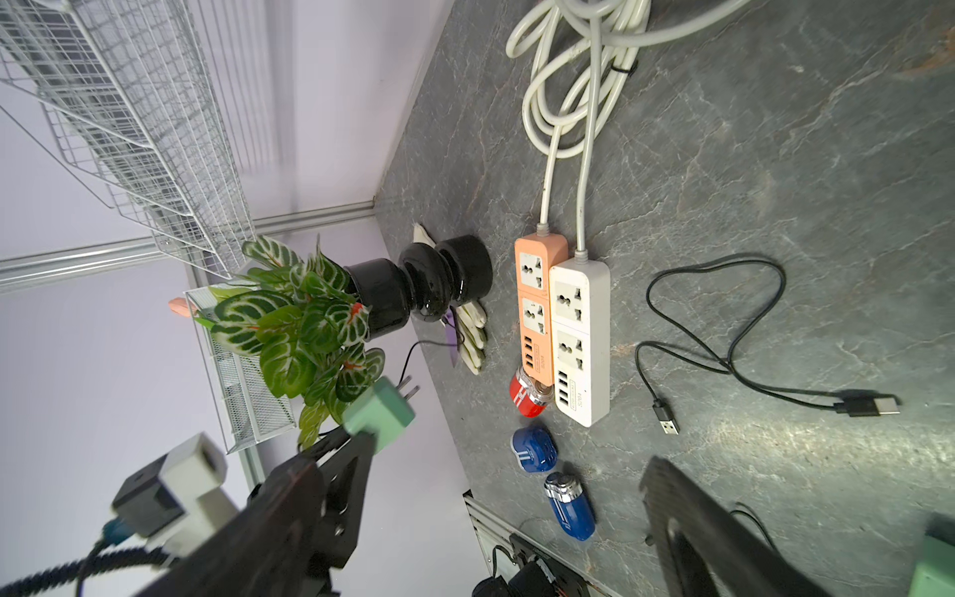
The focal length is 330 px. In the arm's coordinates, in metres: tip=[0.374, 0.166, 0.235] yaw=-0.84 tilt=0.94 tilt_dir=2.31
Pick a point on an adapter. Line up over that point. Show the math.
Adapter: pixel (578, 280)
Spot straight below the gripper: (769, 276)
Offset right in the picture ≈ -0.120 m
Offset up in the picture ≈ -0.041 m
Picture right, in the arm's axes = (cos(yaw), sin(yaw)) = (cos(-0.84), sin(-0.84)) = (0.667, -0.745)
Picture up, in the arm's axes = (-sin(yaw), cos(yaw)) = (0.745, 0.667)
Move = offset right × picture right + offset up × picture up = -0.120 × (0.667, -0.745) + (-0.041) × (0.745, 0.667) = (-0.111, 0.062) m
Target = tip + move = (0.374, 0.166) + (-0.111, 0.062) = (0.263, 0.228) m
Length of the move = √((-0.111)² + 0.062²) = 0.127 m
Lined up already (within 0.02 m)? 0.127 ≥ 0.02, so no
